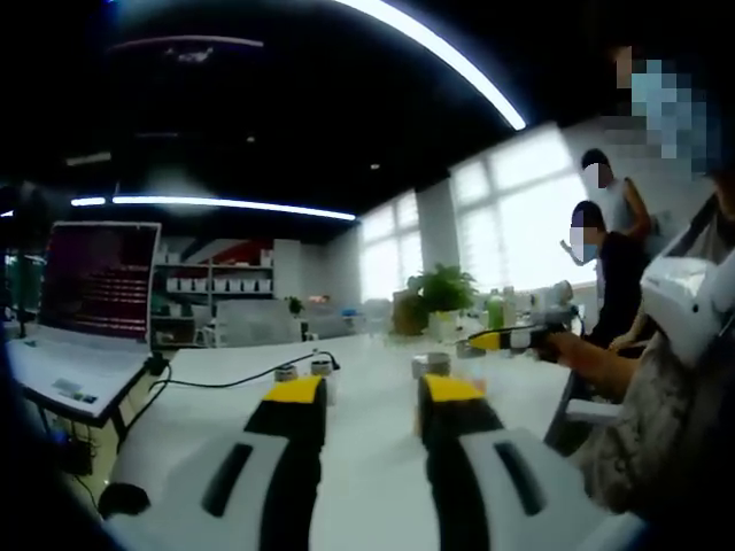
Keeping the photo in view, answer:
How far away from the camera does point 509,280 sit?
7.753 feet

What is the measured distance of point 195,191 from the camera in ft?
10.309

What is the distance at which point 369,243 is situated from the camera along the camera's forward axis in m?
4.554

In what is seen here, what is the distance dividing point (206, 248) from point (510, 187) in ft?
18.546

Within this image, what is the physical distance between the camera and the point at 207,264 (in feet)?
13.862

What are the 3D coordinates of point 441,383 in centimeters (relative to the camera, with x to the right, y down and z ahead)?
(3.0, 4.9, 9.4)

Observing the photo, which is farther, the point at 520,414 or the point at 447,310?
the point at 447,310

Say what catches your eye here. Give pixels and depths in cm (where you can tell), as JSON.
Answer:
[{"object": "white table", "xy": [368, 459], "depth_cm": 23.4}, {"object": "cable", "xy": [218, 386]}, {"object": "laptop", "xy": [98, 287]}, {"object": "mouse", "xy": [121, 499]}]

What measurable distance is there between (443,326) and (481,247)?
1.990m

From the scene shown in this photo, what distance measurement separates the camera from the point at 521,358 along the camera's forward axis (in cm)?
55.3

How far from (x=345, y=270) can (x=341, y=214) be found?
1350 mm

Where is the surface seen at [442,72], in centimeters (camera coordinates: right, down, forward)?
(66.9, -190.5, 162.1)

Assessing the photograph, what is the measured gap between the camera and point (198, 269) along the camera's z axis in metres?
4.109

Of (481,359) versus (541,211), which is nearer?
(481,359)

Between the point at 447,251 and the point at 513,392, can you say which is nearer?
the point at 513,392

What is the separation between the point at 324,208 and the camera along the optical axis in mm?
4523

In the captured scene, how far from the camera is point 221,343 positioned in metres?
2.077

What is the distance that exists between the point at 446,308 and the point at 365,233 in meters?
3.656
